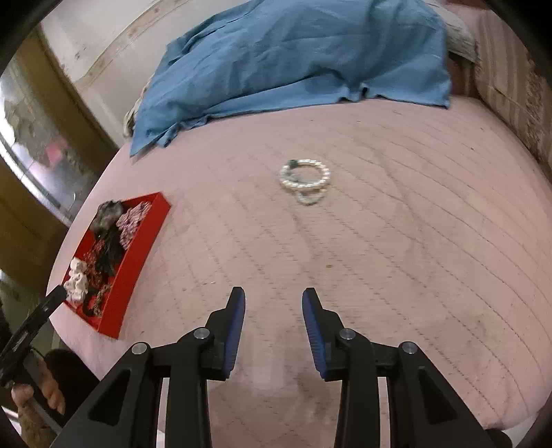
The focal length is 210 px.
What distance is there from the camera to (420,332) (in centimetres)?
12.9

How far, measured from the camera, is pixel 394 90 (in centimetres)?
34.1

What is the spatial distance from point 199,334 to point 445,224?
24.0 centimetres

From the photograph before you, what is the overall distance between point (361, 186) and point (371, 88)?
33.1 cm

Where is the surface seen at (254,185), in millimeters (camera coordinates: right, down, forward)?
(-25, -73, 290)

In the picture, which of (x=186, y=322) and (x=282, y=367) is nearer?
(x=282, y=367)

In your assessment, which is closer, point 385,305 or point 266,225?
point 385,305

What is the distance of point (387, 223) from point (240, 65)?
0.496 m

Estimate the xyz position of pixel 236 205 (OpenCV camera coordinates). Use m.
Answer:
(-0.047, -0.042, 0.278)

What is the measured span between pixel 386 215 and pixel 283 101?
0.386m

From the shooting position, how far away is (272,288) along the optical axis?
19.7 centimetres

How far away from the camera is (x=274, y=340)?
0.545 ft

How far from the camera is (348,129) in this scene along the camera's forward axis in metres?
0.307

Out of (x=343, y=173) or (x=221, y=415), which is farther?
(x=343, y=173)

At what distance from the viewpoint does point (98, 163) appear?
2.903 feet

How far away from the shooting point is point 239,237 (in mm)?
246

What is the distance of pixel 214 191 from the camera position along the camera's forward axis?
312 mm

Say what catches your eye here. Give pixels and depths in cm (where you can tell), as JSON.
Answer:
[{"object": "pearl bracelet", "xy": [305, 179]}, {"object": "bed", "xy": [397, 241], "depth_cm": 18.3}]
